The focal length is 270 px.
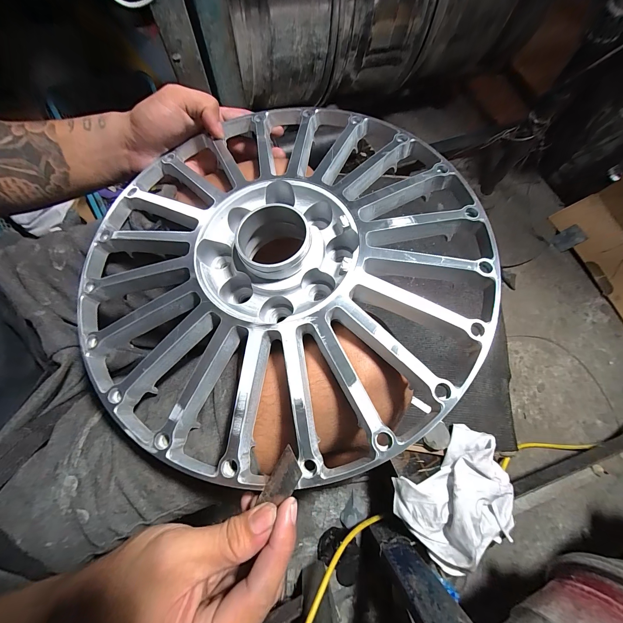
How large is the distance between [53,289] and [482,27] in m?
1.100

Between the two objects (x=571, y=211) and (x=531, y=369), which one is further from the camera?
(x=571, y=211)

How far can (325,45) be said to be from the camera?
62.0 cm

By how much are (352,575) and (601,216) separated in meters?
1.130

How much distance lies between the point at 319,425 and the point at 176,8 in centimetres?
56.0

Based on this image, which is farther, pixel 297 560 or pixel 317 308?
pixel 297 560

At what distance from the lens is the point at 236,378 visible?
22.6cm

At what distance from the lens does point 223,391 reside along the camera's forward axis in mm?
223

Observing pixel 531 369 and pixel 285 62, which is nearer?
pixel 285 62

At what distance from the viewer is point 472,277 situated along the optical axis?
22.2 cm

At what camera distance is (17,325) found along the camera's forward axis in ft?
0.905

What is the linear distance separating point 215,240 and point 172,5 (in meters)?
0.380

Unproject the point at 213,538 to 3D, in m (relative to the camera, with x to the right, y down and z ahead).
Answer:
(-0.059, 0.137, 0.164)

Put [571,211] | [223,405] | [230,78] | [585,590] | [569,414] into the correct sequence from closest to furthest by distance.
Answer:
[223,405] → [585,590] → [230,78] → [569,414] → [571,211]

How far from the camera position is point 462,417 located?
0.490m

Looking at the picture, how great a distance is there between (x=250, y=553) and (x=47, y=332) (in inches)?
11.29

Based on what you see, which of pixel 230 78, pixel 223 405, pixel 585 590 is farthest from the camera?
pixel 230 78

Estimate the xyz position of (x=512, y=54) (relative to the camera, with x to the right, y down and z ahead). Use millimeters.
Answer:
(674, -863, 913)

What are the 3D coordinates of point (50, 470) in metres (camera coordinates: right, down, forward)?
(-0.221, 0.135, 0.230)

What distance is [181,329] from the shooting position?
21.7cm

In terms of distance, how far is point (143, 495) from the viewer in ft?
0.752

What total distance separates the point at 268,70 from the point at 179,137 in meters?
0.513

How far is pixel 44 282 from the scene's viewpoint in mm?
295
